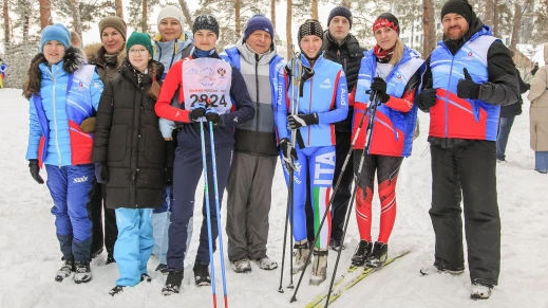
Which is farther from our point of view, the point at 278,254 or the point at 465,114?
the point at 278,254

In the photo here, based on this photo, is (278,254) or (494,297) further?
(278,254)

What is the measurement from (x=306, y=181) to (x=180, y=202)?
113 cm

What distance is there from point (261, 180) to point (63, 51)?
208 cm

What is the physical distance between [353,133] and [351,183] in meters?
0.70

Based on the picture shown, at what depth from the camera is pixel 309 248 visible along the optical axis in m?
4.06

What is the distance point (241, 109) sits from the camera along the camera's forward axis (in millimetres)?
3600

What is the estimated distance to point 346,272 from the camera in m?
3.81

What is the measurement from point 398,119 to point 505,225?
2.18 meters

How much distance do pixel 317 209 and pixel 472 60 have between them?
5.74ft

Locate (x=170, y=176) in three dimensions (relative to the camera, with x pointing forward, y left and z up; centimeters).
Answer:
(377, 91, -19)

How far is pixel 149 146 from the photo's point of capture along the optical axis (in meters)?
3.58

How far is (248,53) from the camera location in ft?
12.7

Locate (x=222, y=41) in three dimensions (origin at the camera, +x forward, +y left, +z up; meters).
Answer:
(19.78, 2.40, 5.18)

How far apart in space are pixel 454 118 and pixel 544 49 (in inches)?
200

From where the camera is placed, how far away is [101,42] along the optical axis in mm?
4329

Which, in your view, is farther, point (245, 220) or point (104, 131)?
point (245, 220)

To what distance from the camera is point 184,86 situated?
3565 millimetres

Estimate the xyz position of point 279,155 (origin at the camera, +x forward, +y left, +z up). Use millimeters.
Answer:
(4067, -50, -10)

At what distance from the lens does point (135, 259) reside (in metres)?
3.58

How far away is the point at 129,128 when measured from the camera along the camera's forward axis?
352 centimetres
